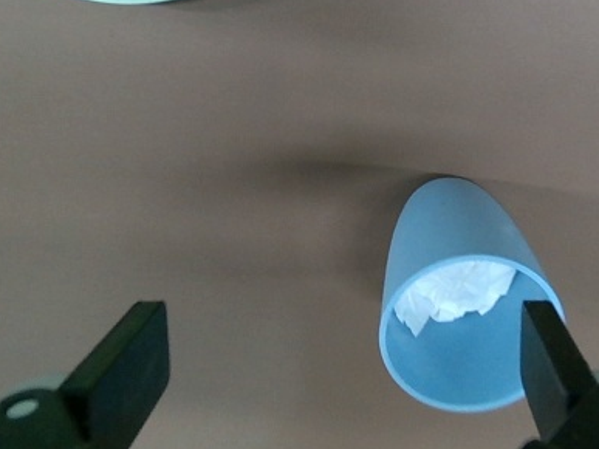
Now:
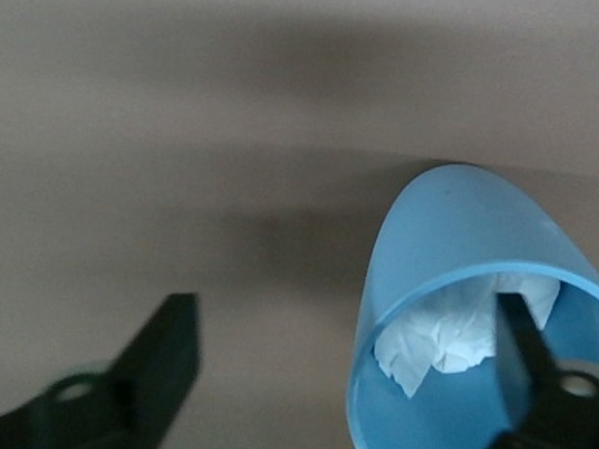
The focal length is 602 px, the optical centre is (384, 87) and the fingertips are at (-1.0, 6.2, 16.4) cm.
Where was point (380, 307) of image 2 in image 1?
[397, 280]
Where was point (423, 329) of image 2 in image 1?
[425, 292]
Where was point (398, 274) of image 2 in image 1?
[408, 259]
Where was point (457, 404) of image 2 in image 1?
[447, 341]
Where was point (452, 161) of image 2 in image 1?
[450, 175]
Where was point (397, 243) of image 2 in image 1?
[407, 238]
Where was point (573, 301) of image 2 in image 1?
[525, 275]
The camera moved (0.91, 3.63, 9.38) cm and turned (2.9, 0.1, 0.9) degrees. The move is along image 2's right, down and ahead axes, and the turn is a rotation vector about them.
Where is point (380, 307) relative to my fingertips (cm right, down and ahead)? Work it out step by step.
In image 1: (397, 280)
Lens distortion: small, but there's too little parallax to triangulate reliably
Depth by eye ≈ 15.2 cm
Right of the camera = (x − centre x) × depth / focal length = (380 − 384) × 15.2 / 602 = -0.1 cm
Down from the camera = (y − centre y) × depth / focal length = (307 − 87) × 15.2 / 602 = 5.6 cm
From the fingertips = (right, down, depth) − fingertips = (-0.1, 5.6, 15.2) − (-1.0, 6.2, 16.4) = (0.9, -0.6, -1.2) cm
Is that point where the fingertips would close? yes
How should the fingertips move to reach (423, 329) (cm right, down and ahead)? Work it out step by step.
In image 1: (425, 292)
Lens distortion: small
Without the rotation = (425, 292) rotated by (-2.9, -0.1, -0.9) degrees = (428, 326)
Disparity in x = 428 − 423 = 5 px, too small to triangulate
Depth by eye ≈ 20.5 cm
Right of the camera = (x − centre x) × depth / focal length = (423 − 384) × 20.5 / 602 = 1.3 cm
Down from the camera = (y − centre y) × depth / focal length = (329 − 87) × 20.5 / 602 = 8.2 cm
From the fingertips = (right, down, depth) − fingertips = (1.3, 8.2, 20.5) − (-1.0, 6.2, 16.4) = (2.3, 2.0, 4.1) cm
Is that point where the fingertips would close? no
